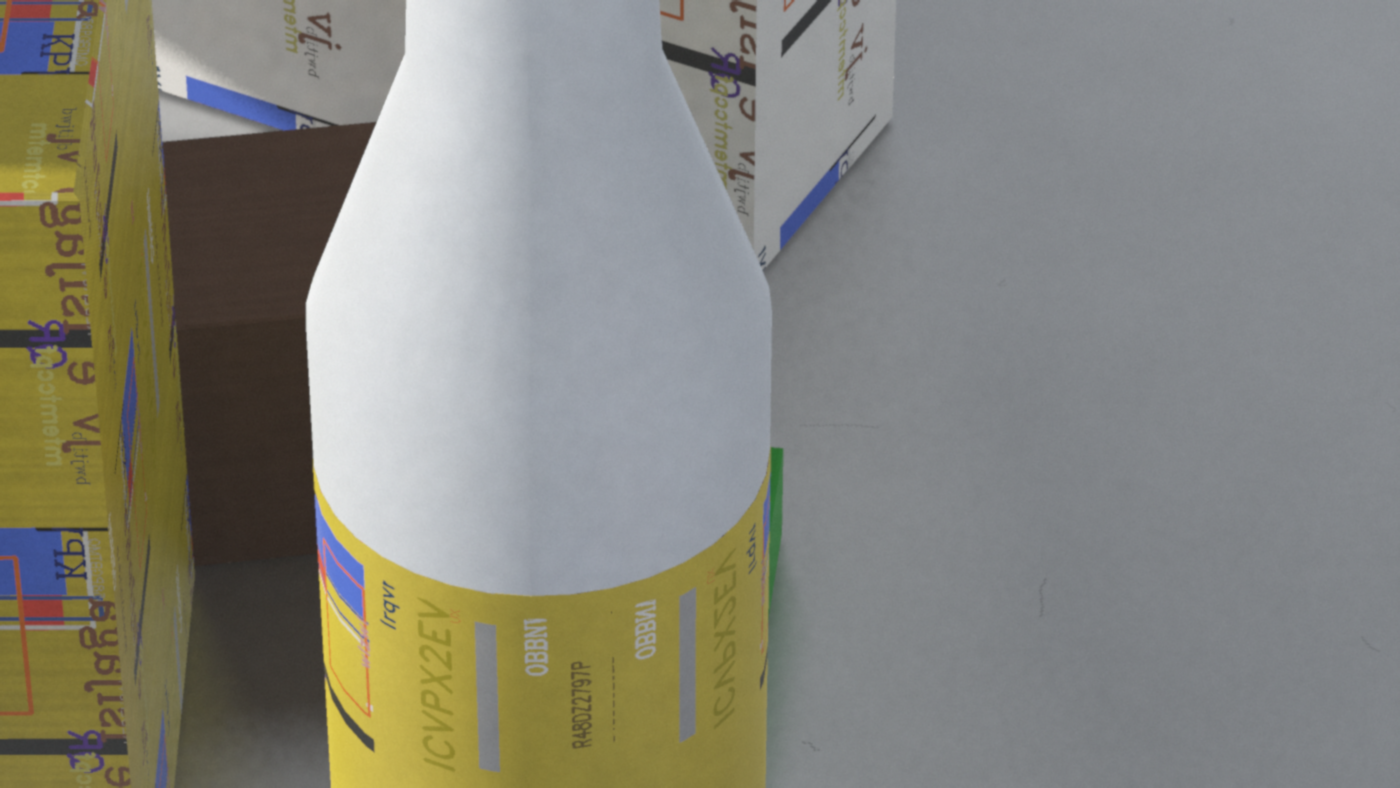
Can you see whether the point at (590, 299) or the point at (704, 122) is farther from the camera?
the point at (704, 122)
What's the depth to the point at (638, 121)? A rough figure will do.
approx. 66 cm
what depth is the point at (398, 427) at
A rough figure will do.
approx. 67 cm
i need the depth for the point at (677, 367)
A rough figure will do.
approx. 67 cm
